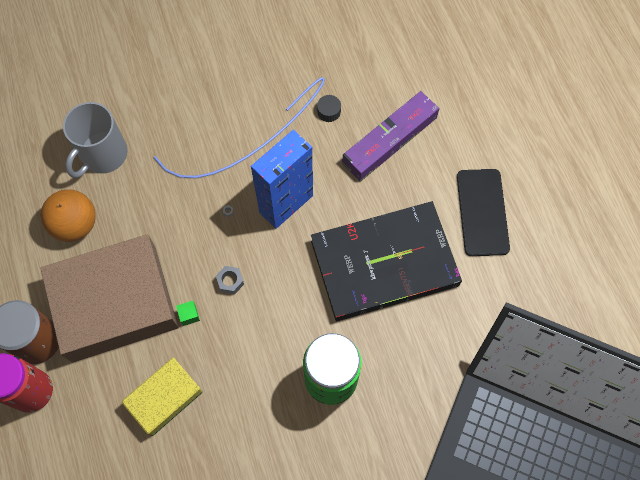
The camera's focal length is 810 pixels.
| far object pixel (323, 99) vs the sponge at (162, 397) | Pixel (323, 99). |
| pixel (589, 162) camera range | 1.38 meters. |
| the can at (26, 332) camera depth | 1.17 meters. |
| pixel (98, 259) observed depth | 1.25 meters. |
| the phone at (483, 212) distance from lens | 1.34 meters. |
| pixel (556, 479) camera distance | 1.19 meters. |
